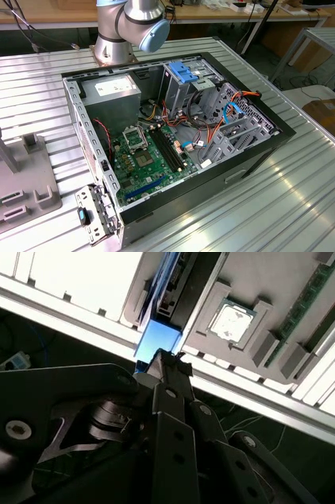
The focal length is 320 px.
1. please estimate depth for the disk at (161, 339)
A: 31.2 centimetres
B: 18.4 centimetres
B: 18.4 centimetres
2. please estimate depth for the surface at (114, 288)
A: 32.5 centimetres
B: 90.2 centimetres
C: 54.1 centimetres
A: 32.5 centimetres
3. please estimate depth for the surface at (11, 462)
A: 11.0 centimetres
B: 3.8 centimetres
C: 6.5 centimetres
C: 6.5 centimetres
4. please estimate depth for the surface at (262, 262)
A: 31.1 centimetres
B: 21.8 centimetres
A: 31.1 centimetres
5. please estimate depth for the surface at (290, 255)
A: 53.0 centimetres
B: 30.9 centimetres
C: 18.0 centimetres
D: 90.8 centimetres
B: 30.9 centimetres
6. please estimate depth for the surface at (248, 356)
A: 16.5 centimetres
B: 35.2 centimetres
B: 35.2 centimetres
7. What depth does the camera see the surface at (309, 464) at?
A: 70.7 centimetres
B: 153.4 centimetres
C: 333.0 centimetres
B: 153.4 centimetres
8. Find the depth of the surface at (147, 339).
A: 29.3 centimetres
B: 46.8 centimetres
C: 18.4 centimetres
D: 74.5 centimetres
C: 18.4 centimetres
